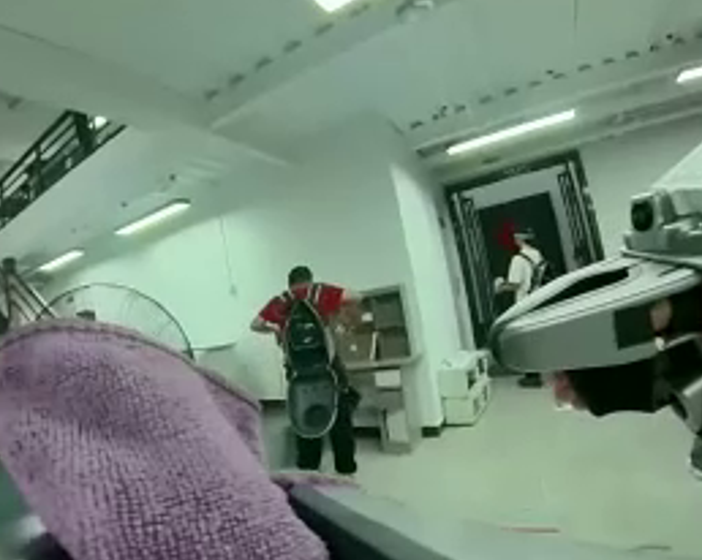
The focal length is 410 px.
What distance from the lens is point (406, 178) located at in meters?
4.006

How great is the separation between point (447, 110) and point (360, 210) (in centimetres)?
142.0

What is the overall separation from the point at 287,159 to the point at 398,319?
181.4 centimetres

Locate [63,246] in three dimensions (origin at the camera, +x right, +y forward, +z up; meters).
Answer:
(-3.755, 4.559, 0.477)

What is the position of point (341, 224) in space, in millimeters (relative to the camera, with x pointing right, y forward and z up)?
(-77, 3769, 506)

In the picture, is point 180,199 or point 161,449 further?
point 180,199

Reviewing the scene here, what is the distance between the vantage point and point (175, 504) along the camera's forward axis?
0.184 ft

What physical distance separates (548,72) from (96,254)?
18.599ft

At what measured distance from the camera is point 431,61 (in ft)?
10.169

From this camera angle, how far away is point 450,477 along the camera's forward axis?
2672 mm

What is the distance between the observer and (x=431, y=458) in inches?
119.47

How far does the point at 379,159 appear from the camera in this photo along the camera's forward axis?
3680mm

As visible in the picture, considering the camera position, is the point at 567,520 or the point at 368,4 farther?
the point at 368,4

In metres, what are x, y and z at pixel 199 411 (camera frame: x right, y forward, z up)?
(-0.028, 0.073, -0.026)

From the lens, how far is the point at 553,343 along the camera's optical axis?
0.210 m

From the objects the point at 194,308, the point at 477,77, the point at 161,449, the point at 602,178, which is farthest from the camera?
the point at 602,178

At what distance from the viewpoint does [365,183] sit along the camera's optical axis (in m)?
3.708

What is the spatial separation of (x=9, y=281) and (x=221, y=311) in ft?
10.177

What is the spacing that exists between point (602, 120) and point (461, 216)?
2.133 metres

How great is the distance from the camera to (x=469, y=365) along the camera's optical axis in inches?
147.03

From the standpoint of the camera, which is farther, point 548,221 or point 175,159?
point 548,221

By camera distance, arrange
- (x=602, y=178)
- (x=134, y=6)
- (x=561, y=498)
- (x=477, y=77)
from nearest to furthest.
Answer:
(x=134, y=6) < (x=561, y=498) < (x=477, y=77) < (x=602, y=178)

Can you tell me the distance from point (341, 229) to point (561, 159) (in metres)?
3.494
